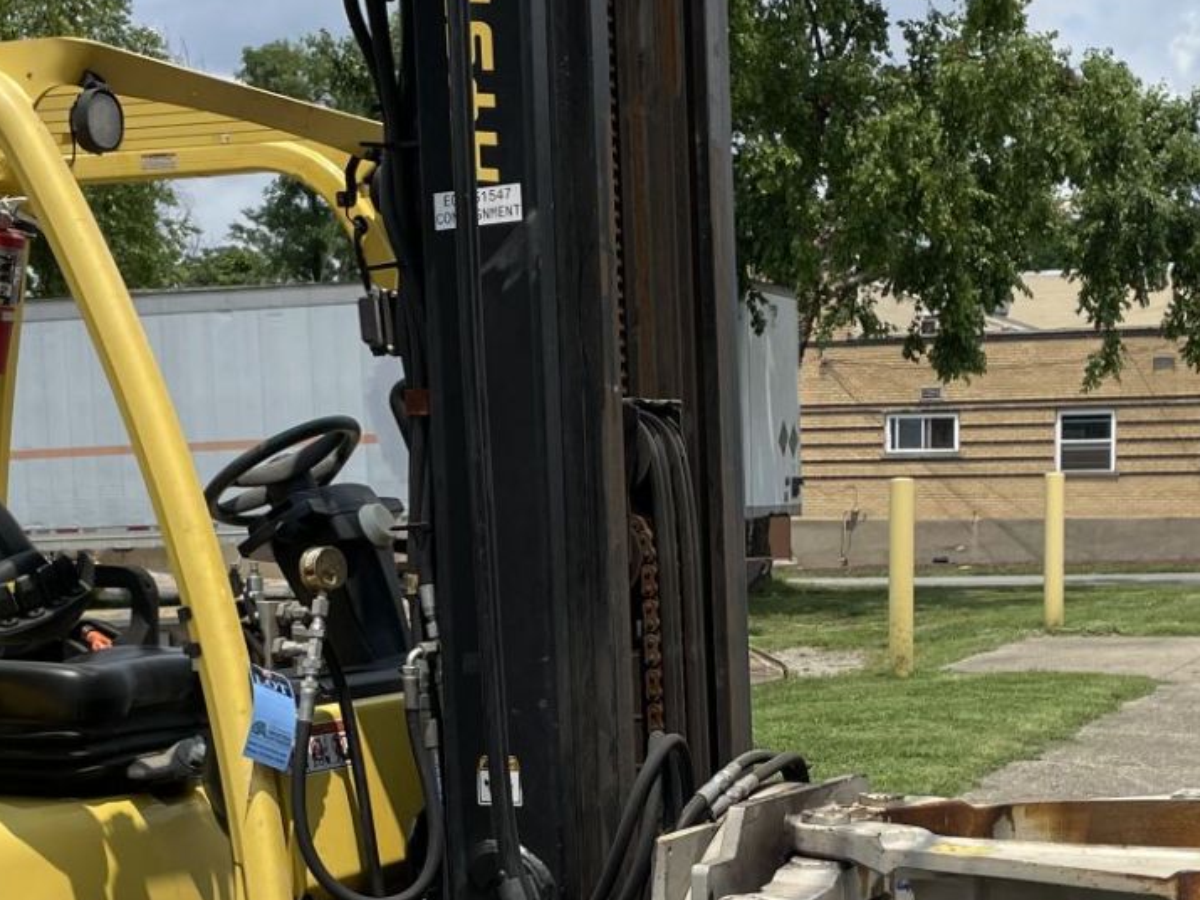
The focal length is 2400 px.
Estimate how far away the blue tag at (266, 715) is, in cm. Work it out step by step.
Edges: (276, 676), (267, 770)
Physical size: about 15.8 cm
Size in the image = sqrt((276 - 267)^2 + (770 - 676)^2) = 94 px
Distance from the camera = focal length * physical size / size in the image = 2400 * 15.8 / 94 = 403.4 cm
